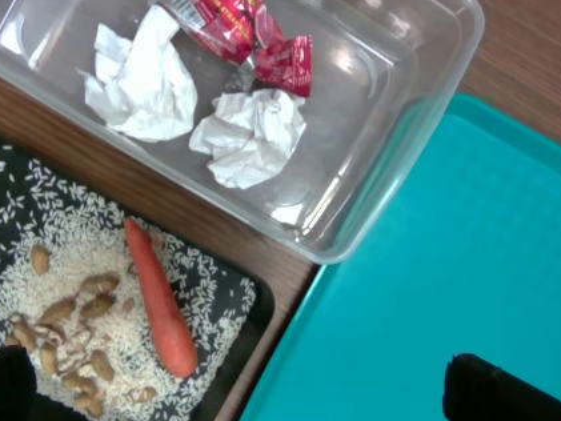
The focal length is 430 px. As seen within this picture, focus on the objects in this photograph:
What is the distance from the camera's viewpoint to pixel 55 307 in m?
0.33

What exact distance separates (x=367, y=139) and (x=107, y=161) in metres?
0.21

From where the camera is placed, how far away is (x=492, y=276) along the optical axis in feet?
1.26

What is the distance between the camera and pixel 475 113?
1.216ft

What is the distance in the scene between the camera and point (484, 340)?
1.265 feet

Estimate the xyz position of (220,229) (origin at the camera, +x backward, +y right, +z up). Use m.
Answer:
(-0.354, -0.050, -0.016)

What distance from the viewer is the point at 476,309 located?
384 millimetres

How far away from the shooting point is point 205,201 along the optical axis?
0.35 m

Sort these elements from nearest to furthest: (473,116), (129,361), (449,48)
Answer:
(449,48)
(129,361)
(473,116)

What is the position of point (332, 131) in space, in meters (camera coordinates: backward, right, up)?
(-0.362, 0.041, 0.065)

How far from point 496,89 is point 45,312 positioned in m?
0.42

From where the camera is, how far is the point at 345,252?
25.8 centimetres

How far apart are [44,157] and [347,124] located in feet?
0.81

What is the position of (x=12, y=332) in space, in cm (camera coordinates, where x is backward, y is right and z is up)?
(-32.8, -21.6, -9.8)

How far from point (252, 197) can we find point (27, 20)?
8.90 inches

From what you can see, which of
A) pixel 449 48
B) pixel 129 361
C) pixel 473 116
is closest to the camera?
pixel 449 48

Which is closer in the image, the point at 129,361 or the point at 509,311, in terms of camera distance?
the point at 129,361

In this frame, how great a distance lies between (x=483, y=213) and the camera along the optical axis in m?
0.38

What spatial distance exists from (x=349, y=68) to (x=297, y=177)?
0.325ft

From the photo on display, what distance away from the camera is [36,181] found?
0.33 m

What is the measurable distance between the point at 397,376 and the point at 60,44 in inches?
15.36

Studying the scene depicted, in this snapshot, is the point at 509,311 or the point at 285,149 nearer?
the point at 285,149

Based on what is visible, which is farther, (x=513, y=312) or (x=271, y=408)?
(x=513, y=312)
